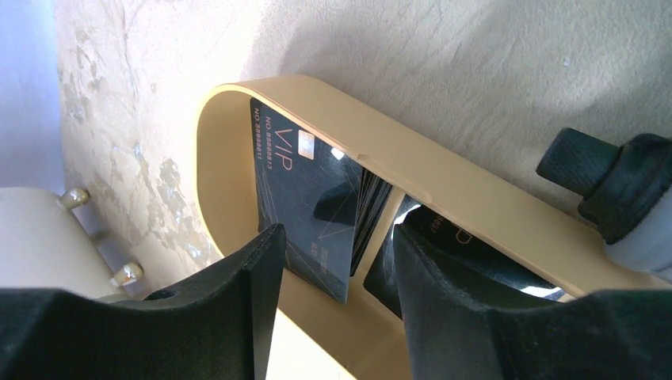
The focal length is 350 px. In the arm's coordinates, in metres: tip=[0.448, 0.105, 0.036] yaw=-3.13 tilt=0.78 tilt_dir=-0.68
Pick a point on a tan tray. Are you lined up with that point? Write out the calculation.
Tan tray: pixel (537, 235)
Spot straight below the gripper: (341, 229)
Error right in the picture ≈ 0.074 m
Error up in the picture ≈ 0.027 m
Picture right, in the arm's axes = (cos(yaw), sin(yaw)) = (cos(-3.13), sin(-3.13)) = (-1.000, -0.012)
Picture up, in the arm's axes = (-sin(yaw), cos(yaw)) = (0.012, -1.000)
Move = error right × picture right + error up × picture up = 0.074 × (-1.000, -0.012) + 0.027 × (0.012, -1.000) = (-0.074, -0.028) m
Target = tip + move = (0.448, 0.105) + (-0.074, -0.028) = (0.374, 0.077) m
Length of the move = √((-0.074)² + (-0.028)²) = 0.079 m
Lined up (within 0.02 m)? 0.079 ≥ 0.02, so no
